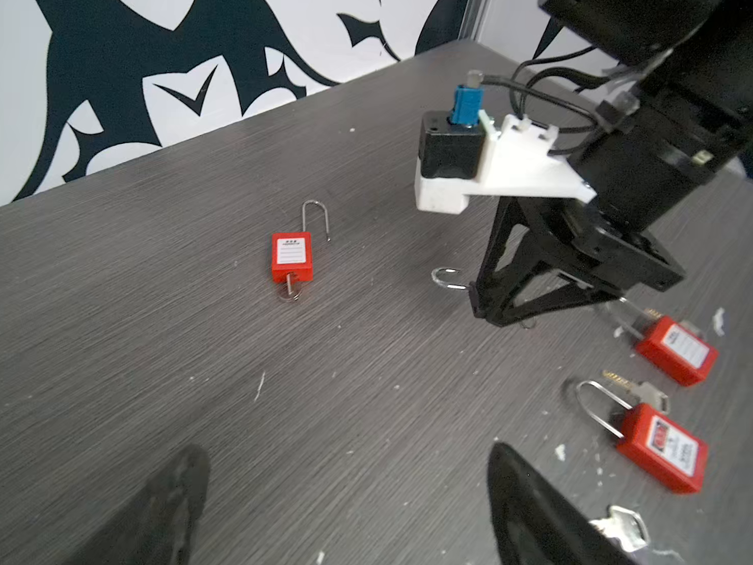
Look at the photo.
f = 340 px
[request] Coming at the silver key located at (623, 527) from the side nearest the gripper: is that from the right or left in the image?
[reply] Left.
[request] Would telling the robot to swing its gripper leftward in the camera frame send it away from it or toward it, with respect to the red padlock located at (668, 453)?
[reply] Away from it.
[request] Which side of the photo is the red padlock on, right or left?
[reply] Right.
